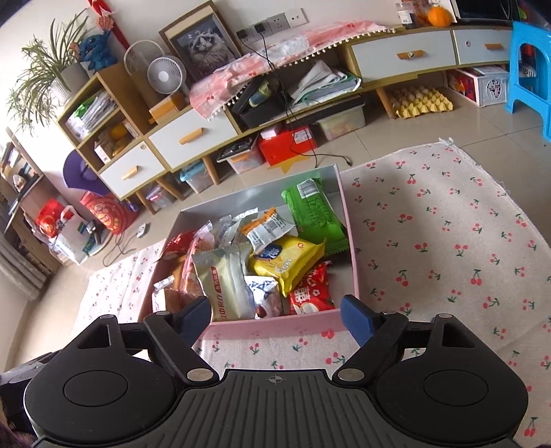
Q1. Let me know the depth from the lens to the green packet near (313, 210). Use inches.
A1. 10.7 in

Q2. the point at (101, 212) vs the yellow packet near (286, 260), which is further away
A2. the point at (101, 212)

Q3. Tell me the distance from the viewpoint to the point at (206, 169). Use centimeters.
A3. 117.4 cm

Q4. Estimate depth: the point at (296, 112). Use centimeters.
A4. 91.9 cm

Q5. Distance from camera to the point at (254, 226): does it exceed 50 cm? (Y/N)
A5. N

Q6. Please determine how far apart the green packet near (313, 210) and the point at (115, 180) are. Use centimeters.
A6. 124.2 cm

